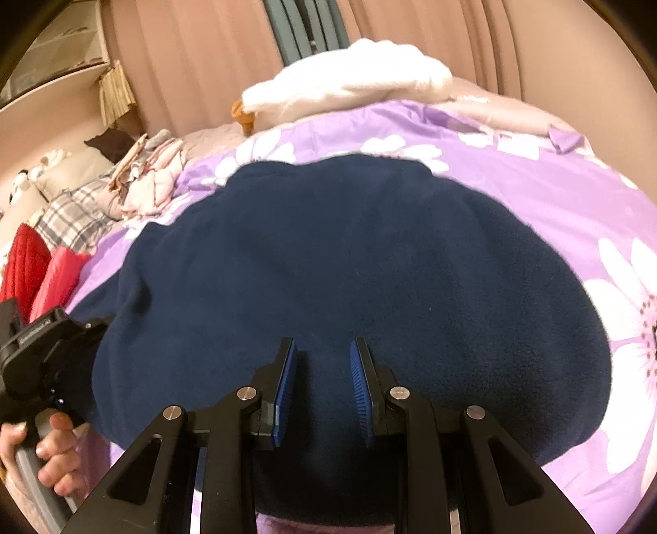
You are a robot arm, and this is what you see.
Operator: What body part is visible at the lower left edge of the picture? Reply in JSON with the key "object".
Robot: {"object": "human hand"}
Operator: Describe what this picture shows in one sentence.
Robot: A two-jawed gripper is held over a dark navy fleece item spread on a bed with purple floral bedding, with other fabrics and cushions in the background.
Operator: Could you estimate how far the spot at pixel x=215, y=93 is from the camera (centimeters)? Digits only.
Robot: 100.9
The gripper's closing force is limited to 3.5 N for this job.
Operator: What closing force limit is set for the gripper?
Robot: The gripper's closing force limit is 3.5 N.
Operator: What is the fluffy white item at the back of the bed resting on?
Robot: It is resting on the bedding, at the far side of the bed.
